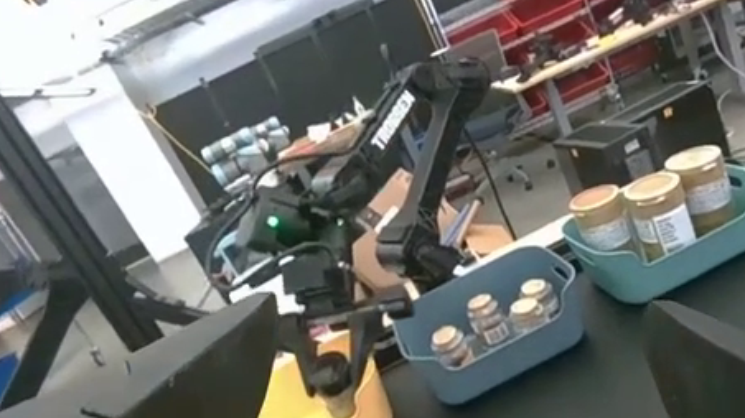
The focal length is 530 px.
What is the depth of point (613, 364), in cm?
52.8
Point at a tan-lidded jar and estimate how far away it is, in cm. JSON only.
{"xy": [698, 163], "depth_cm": 58.9}
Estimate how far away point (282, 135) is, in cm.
327.0
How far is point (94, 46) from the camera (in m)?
4.358
